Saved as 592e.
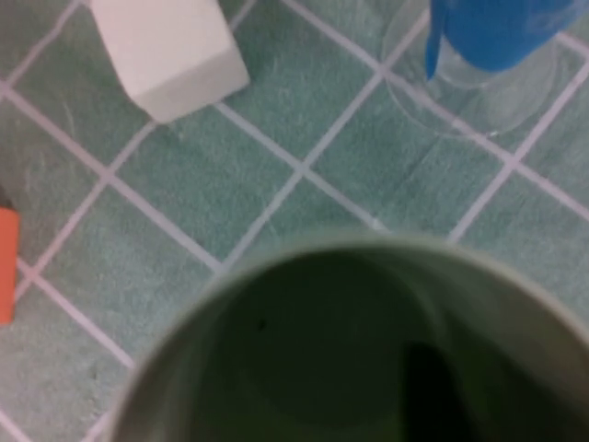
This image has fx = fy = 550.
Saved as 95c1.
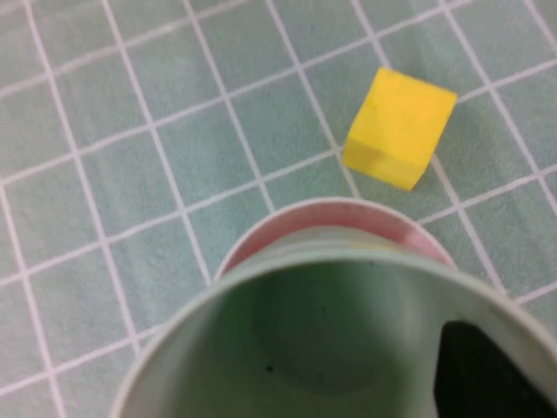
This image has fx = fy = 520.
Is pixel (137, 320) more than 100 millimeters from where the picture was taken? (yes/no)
Yes.

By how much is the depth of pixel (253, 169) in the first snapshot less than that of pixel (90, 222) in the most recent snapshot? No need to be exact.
65 millimeters.

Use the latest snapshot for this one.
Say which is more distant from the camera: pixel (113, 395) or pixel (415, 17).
Pixel (415, 17).

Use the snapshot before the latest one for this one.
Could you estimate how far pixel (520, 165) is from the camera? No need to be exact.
About 189 millimeters.

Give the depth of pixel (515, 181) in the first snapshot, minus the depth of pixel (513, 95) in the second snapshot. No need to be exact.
-81 millimeters.

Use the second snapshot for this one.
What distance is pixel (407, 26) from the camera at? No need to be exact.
About 282 millimeters.

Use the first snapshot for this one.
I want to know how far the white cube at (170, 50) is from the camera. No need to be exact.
About 176 millimeters.

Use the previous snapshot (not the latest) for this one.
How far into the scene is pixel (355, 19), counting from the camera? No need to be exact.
About 201 millimeters.

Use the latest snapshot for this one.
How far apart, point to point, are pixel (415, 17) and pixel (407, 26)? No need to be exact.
About 7 millimeters.

